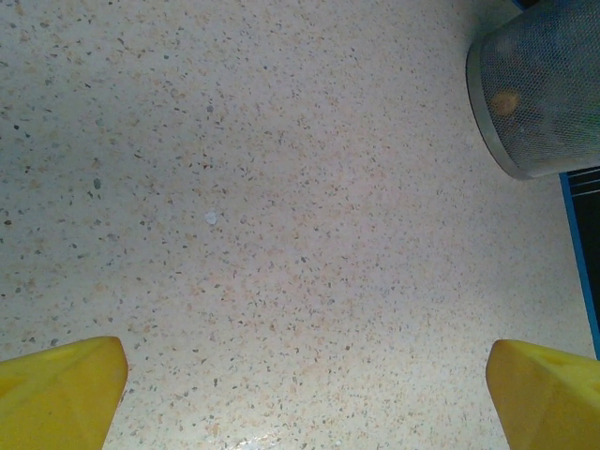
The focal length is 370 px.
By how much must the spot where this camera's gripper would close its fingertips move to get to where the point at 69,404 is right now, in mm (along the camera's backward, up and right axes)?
(20, -2, -48)

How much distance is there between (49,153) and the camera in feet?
0.573

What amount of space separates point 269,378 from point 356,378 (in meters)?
0.076

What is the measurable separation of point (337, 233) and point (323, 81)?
0.423 ft

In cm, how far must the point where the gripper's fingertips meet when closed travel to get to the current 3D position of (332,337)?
17.4

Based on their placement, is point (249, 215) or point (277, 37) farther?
point (277, 37)

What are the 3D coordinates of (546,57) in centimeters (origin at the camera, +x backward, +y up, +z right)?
(-39.7, 18.3, 27.1)

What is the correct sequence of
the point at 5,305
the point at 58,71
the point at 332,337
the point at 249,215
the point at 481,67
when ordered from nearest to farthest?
1. the point at 5,305
2. the point at 58,71
3. the point at 249,215
4. the point at 332,337
5. the point at 481,67

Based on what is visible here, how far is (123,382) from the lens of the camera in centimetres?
9.4

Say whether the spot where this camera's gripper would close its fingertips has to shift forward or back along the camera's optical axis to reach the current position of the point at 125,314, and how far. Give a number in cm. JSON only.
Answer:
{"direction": "forward", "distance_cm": 8.9}

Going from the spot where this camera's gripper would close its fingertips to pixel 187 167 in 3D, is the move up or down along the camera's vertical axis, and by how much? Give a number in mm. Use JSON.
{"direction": "up", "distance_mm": 68}

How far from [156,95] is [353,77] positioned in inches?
7.30

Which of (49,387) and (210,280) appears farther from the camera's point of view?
(210,280)

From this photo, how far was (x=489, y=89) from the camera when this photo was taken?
44.4cm

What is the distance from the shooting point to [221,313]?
213 mm

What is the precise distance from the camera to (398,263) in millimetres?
319

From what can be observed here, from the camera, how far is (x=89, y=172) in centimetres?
18.4

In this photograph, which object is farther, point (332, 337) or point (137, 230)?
point (332, 337)

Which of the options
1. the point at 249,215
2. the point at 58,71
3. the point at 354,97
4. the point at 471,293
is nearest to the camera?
the point at 58,71

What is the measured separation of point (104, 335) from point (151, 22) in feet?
0.596

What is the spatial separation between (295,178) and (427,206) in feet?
0.535

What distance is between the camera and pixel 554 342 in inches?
19.22

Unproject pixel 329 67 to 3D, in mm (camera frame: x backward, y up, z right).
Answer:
(-310, 134, 25)

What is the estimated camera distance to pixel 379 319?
0.958ft

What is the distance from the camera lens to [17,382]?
69mm

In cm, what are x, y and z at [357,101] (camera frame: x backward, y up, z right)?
(-32.5, 11.0, 5.2)

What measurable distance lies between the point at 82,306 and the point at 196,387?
73 millimetres
